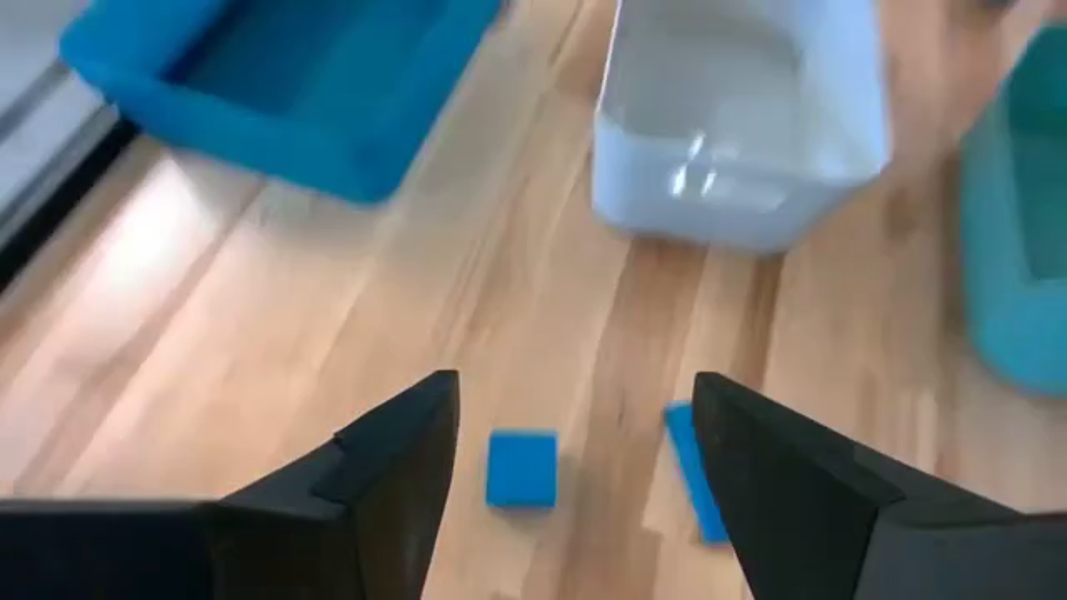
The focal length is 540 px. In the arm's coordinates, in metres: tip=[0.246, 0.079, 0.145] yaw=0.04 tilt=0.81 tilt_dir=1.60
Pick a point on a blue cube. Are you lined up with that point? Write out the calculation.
Blue cube: at (520, 470)
Where the gripper would land if it went straight down: (559, 492)
Error right in the image ≈ -0.017 m
Error up in the image ≈ 0.010 m
Image right, in the arm's axes = (cos(yaw), sin(yaw)) = (cos(0.04), sin(0.04)) = (0.999, 0.040)
Image up, in the arm's axes = (-sin(yaw), cos(yaw)) = (-0.040, 0.999)
Move = error right · image right + error up · image up = -0.017 · (0.999, 0.040) + 0.010 · (-0.040, 0.999) = (-0.017, 0.009) m
Target = tip + move = (0.246, 0.079) + (-0.017, 0.009) = (0.229, 0.088) m
Length of the move = √((-0.017)² + 0.009²) = 0.019 m
Lined up (within 0.02 m)? 0.019 < 0.02, so yes
